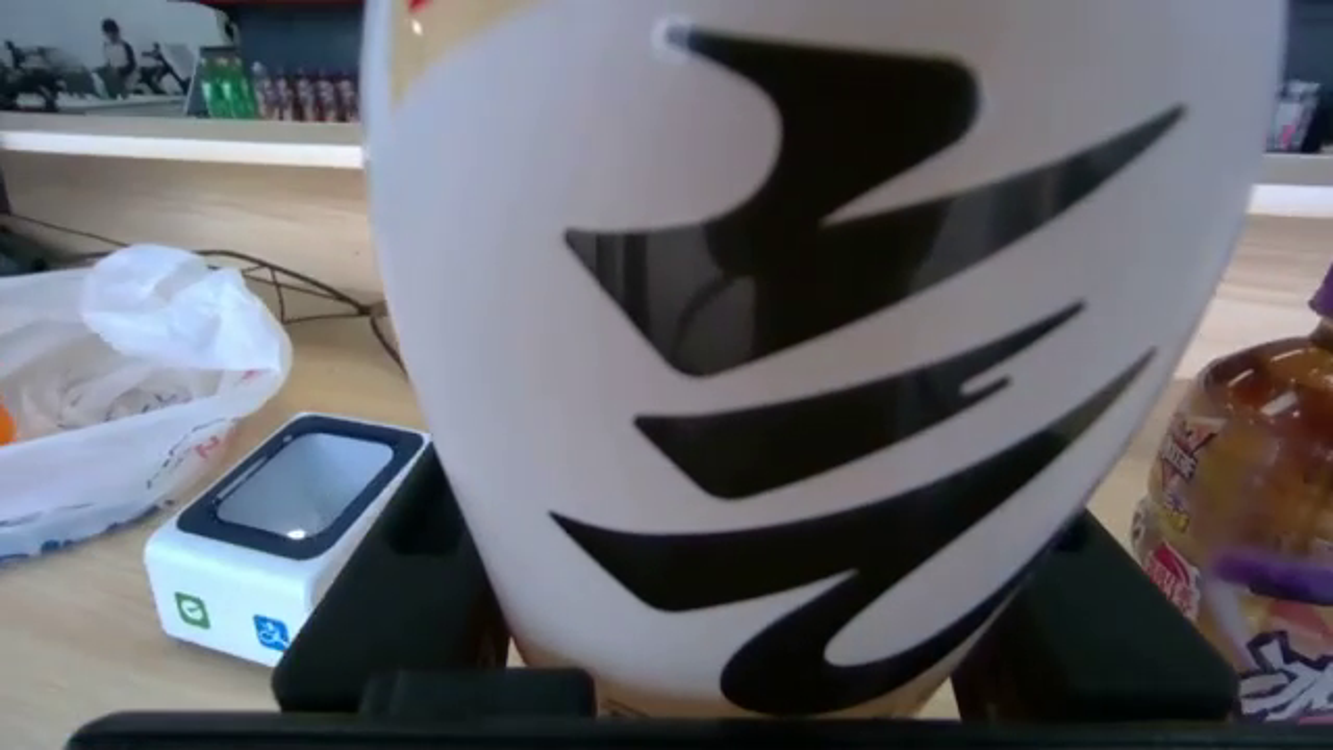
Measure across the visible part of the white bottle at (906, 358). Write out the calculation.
Physical size ≈ 6.4 cm
Endpoints: (407, 358), (1177, 358)
Size in the image = 1177 - 407 = 770 px
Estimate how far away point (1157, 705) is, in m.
0.066
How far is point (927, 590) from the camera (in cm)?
6.3
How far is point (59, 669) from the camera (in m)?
0.317
